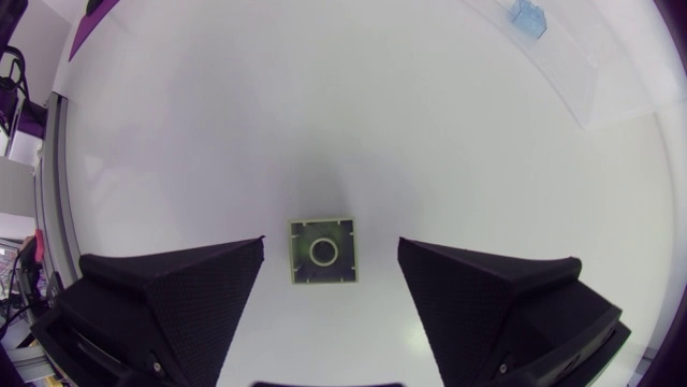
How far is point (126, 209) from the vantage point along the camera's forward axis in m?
0.146

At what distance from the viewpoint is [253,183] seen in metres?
0.140

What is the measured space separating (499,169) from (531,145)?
39mm

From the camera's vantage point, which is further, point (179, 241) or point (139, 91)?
point (139, 91)

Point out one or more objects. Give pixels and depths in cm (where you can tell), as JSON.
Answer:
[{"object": "light blue brick", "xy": [526, 16]}, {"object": "loose duplo brick", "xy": [320, 253], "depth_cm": 11.3}]

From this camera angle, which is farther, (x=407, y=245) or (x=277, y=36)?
(x=277, y=36)

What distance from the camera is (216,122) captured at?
14.9cm

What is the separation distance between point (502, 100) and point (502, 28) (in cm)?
8.4

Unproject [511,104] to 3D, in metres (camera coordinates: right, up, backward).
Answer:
(0.127, 0.055, -0.135)

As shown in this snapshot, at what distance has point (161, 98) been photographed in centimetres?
15.8

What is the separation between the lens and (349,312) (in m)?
0.125

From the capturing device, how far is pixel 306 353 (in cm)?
12.3

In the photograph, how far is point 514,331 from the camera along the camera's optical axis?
0.116ft

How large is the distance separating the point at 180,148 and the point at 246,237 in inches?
3.18

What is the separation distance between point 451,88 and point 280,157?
0.388ft

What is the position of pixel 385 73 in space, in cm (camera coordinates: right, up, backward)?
(3.4, 6.9, -14.4)

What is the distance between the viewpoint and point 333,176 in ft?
0.450

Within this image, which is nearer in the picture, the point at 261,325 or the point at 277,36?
the point at 261,325
